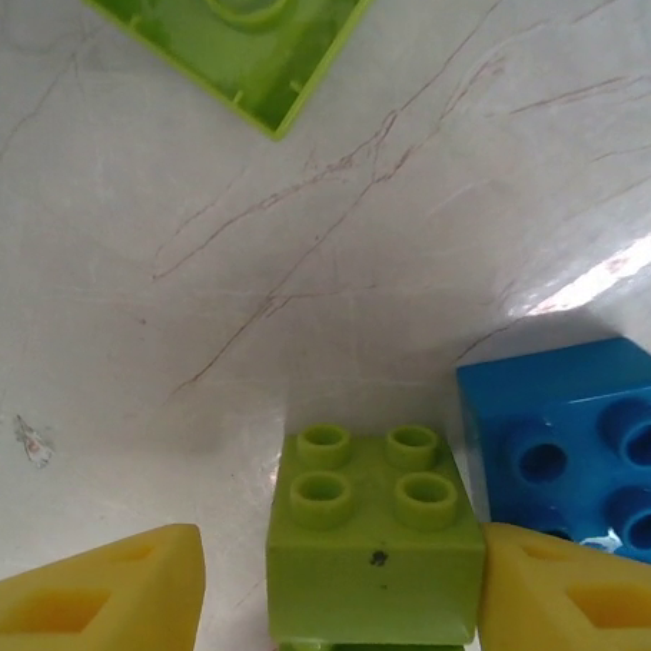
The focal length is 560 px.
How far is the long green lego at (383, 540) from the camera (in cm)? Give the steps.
True size ≈ 3.1 cm
Edges: (268, 540), (482, 540)
Size in the image = 482 - 268 = 214 px
Distance = focal length * true size / size in the image = 560 * 3.1 / 214 = 8.1 cm
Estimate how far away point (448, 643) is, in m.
0.084
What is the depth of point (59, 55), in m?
0.086
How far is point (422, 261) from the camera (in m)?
0.097
